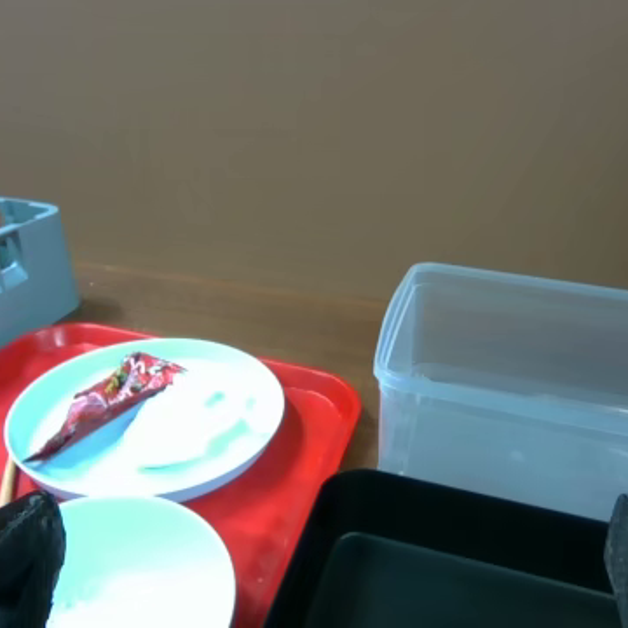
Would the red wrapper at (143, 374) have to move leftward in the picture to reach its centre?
No.

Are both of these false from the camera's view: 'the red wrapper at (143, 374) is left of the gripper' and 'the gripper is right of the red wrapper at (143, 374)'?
No.

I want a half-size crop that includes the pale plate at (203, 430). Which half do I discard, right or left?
Right.

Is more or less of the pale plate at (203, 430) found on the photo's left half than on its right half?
More.

